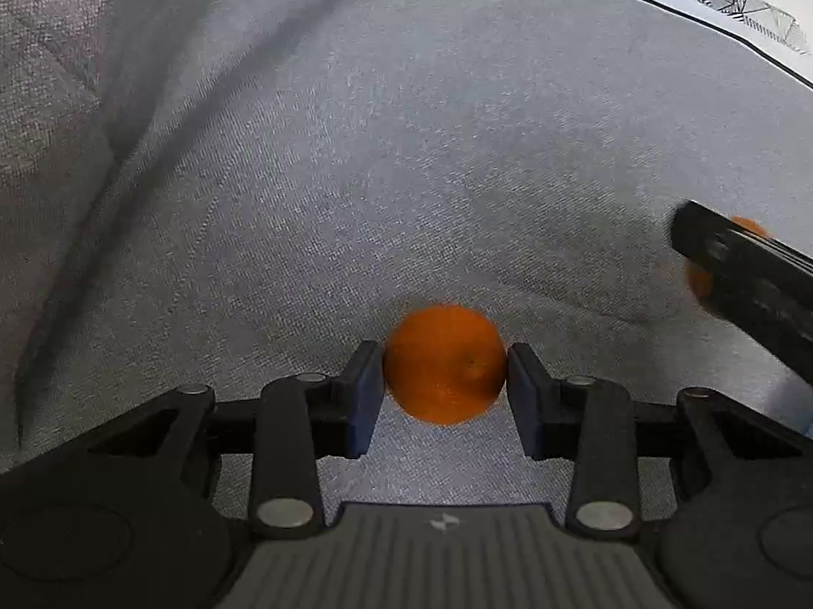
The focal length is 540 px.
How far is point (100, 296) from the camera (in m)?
0.166
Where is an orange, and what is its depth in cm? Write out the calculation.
Location: (445, 363)
Opposite edges: (444, 304), (444, 424)
Span in the image = 424 - 304 = 120 px
Actual span ~ 3.4 cm
Distance = focal length * actual span / span in the image = 540 * 3.4 / 120 = 15.3 cm
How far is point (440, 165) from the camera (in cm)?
22.6
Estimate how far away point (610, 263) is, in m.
0.229
